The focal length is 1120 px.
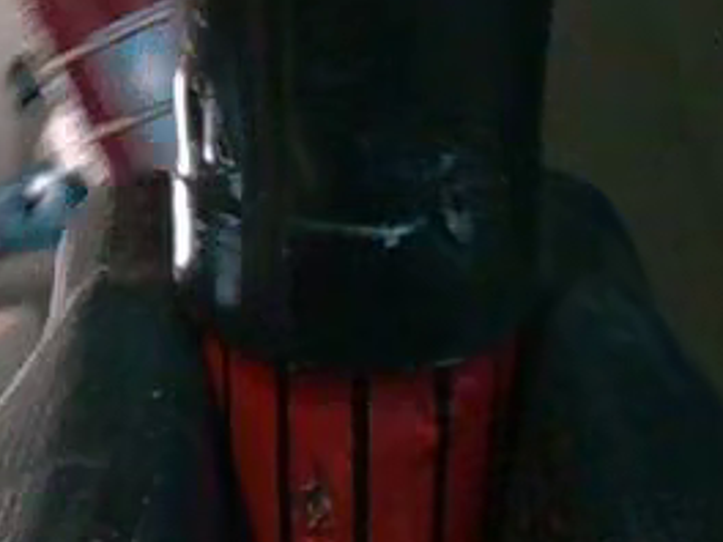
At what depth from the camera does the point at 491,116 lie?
6.5 cm

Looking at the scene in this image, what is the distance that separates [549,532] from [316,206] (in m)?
0.022

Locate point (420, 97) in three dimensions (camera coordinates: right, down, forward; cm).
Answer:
(0.3, -1.0, 6.2)

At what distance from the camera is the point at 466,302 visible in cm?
6.6

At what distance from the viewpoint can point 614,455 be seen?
6.2 cm

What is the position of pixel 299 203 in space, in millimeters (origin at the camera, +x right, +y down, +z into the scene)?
(-4, -4, 64)

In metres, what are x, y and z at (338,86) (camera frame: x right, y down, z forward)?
(-0.001, -0.010, 0.061)

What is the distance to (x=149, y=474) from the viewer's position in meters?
0.062

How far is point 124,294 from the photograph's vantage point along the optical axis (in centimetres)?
7.0

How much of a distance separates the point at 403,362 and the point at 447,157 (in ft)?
0.041

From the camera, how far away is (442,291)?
6.6cm

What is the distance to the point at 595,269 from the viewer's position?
0.217 feet

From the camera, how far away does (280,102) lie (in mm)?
61

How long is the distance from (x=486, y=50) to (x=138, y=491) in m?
0.031

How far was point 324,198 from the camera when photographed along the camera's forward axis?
64 millimetres

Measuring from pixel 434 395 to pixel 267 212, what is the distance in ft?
0.049

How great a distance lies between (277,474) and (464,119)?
0.025 m
